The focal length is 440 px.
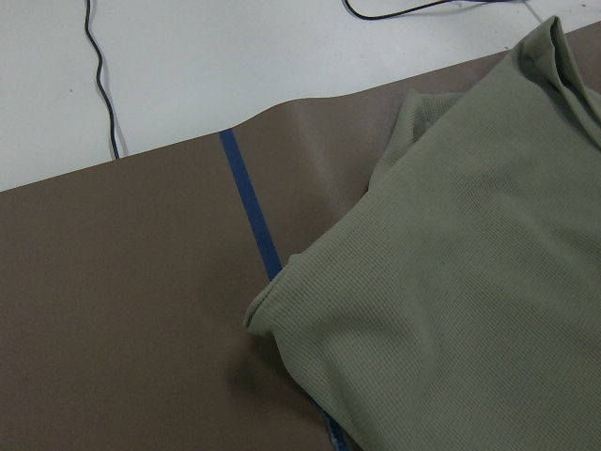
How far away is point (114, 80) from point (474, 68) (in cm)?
36.5

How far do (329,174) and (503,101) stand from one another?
151 millimetres

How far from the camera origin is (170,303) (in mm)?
267

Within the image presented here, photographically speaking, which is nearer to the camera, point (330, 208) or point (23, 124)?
point (330, 208)

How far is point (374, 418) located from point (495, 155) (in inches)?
7.87

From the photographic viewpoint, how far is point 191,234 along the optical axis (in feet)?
0.94

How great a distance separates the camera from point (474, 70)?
348 millimetres

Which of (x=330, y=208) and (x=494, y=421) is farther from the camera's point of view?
(x=330, y=208)

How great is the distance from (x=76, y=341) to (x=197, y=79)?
1.040 ft

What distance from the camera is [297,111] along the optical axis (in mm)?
322

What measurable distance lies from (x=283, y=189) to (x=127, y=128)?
234mm

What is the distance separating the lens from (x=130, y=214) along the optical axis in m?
0.29

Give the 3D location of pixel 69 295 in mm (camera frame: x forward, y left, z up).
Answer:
(269, 143, -42)

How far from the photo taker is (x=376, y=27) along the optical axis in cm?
51.4

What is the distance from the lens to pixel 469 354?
255 millimetres

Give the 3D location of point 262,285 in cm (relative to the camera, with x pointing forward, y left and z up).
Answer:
(27.2, 2.4, -3.6)

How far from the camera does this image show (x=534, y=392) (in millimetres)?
247

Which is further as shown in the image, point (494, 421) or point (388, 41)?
point (388, 41)

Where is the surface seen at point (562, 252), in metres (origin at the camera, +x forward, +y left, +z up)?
(0.283, -0.170, -0.016)

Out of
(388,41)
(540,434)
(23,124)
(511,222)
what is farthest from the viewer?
(388,41)

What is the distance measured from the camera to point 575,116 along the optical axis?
1.082ft

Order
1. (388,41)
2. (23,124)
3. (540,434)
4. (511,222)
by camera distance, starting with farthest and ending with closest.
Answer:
(388,41) → (23,124) → (511,222) → (540,434)

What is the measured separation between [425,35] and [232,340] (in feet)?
1.40
